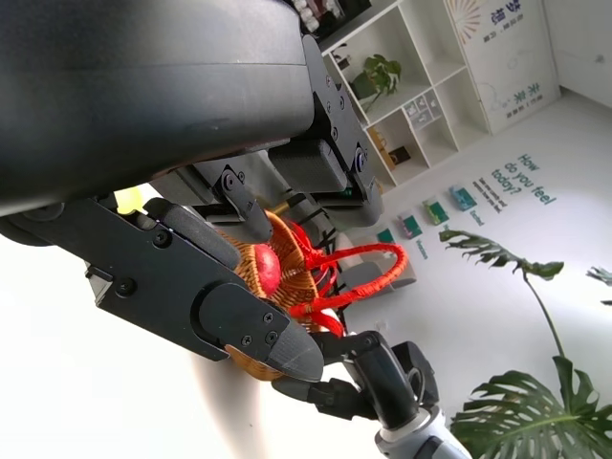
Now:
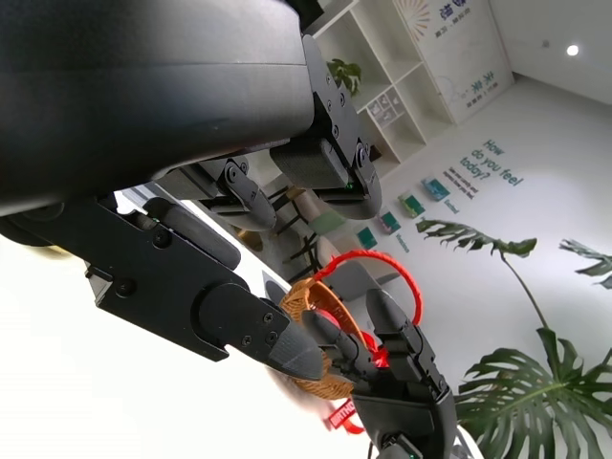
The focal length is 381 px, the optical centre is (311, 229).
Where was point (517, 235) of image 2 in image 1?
[542, 256]
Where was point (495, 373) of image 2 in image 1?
[502, 395]
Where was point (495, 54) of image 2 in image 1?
[544, 65]
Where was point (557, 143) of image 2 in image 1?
[598, 166]
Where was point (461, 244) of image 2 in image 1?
[484, 259]
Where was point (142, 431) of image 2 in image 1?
[148, 428]
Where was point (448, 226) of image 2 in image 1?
[473, 238]
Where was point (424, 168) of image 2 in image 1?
[452, 176]
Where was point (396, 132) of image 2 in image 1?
[429, 135]
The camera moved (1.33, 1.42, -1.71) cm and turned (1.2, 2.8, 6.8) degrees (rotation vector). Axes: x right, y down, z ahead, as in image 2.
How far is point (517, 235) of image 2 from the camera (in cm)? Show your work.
Same point in image 1: (542, 256)
Lens distortion: small
Without the rotation = (542, 256) rotated by (-1.2, -2.8, -6.8) degrees = (519, 237)
Disparity in x = 519 - 517 = 2 px, too small to triangulate
Estimated depth: about 288.3 cm
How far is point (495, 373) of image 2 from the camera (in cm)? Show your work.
Same point in image 1: (502, 395)
Lens distortion: small
Without the rotation = (502, 395) rotated by (-1.2, -2.8, -6.8) degrees = (499, 378)
Disparity in y = 378 - 373 = 5 px, too small to triangulate
Estimated depth: about 150.8 cm
